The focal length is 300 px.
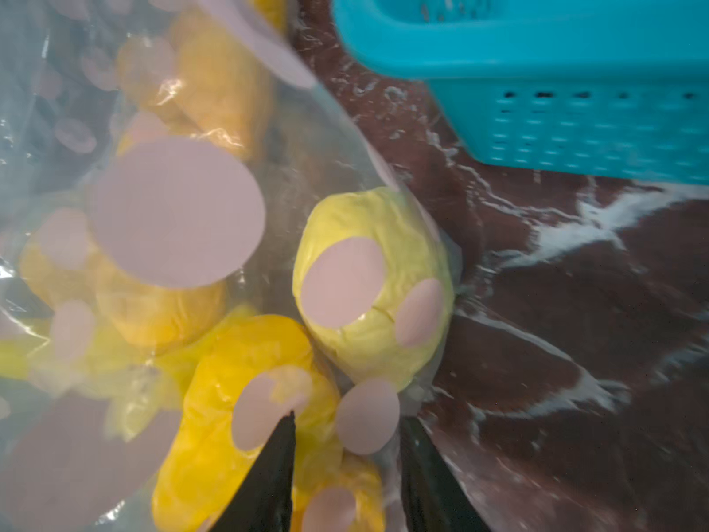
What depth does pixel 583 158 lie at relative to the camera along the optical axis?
132mm

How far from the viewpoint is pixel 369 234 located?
0.335 ft

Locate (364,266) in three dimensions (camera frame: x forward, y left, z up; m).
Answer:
(0.101, -0.003, 0.000)

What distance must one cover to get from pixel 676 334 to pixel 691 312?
0.035 feet

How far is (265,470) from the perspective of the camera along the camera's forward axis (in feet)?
0.235

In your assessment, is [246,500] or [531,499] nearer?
[246,500]

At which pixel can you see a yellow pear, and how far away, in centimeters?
(323, 444), 9.9 centimeters

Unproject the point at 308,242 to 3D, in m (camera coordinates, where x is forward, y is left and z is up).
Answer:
(0.106, 0.017, 0.008)

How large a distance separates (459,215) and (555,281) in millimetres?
55

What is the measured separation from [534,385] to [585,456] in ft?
0.097

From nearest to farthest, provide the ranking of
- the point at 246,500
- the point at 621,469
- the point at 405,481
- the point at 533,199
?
the point at 246,500, the point at 405,481, the point at 621,469, the point at 533,199

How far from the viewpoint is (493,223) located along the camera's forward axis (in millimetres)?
163

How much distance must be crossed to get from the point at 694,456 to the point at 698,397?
20mm

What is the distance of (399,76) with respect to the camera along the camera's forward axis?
0.265ft

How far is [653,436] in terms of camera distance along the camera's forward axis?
12.4cm

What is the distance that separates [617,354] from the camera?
0.439 feet

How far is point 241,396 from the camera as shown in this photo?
0.097m

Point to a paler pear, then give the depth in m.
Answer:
(370,276), 0.101 m

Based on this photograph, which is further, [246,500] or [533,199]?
[533,199]
